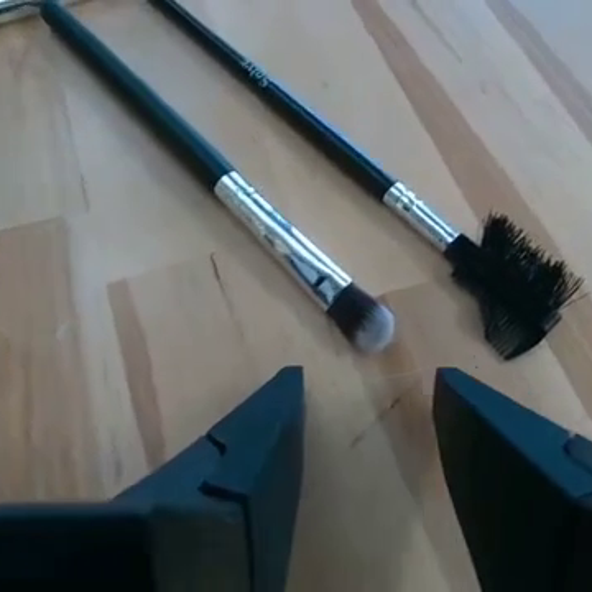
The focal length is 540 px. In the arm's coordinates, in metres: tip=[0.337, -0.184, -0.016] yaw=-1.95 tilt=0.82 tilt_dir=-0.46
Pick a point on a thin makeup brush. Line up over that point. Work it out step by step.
Thin makeup brush: at (359, 314)
Spot straight below the gripper: (377, 389)
Offset right in the image ≈ -0.005 m
Offset up in the image ≈ 0.013 m
Image right, in the arm's axes = (cos(yaw), sin(yaw)) = (cos(-1.95), sin(-1.95)) = (-0.370, -0.929)
Image up, in the arm's axes = (-sin(yaw), cos(yaw)) = (0.929, -0.370)
Move = offset right · image right + offset up · image up = -0.005 · (-0.370, -0.929) + 0.013 · (0.929, -0.370) = (0.014, 0.000) m
Goal = tip + move = (0.337, -0.184) + (0.014, 0.000) = (0.351, -0.184) m
Distance to move = √(0.014² + 0.000²) = 0.014 m
Already lined up (within 0.02 m)? 0.014 < 0.02, so yes
